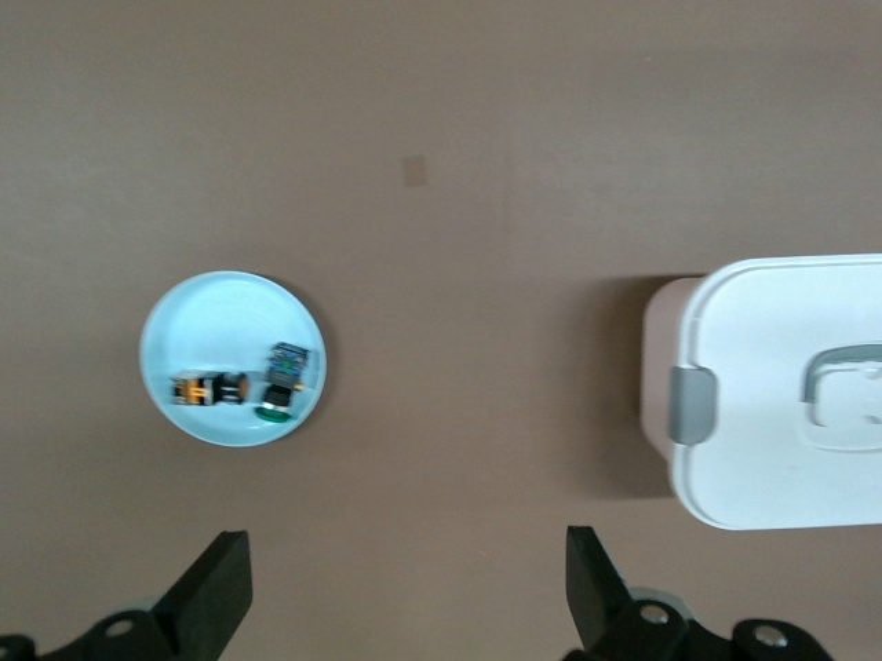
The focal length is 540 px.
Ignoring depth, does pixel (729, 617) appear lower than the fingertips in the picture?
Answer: Yes.
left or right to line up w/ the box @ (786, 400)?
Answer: Right.
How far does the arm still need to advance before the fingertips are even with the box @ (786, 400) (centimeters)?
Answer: About 27.1 cm.
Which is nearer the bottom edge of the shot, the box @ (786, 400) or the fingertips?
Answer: The fingertips.
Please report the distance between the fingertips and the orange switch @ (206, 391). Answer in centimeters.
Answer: About 42.7 cm.
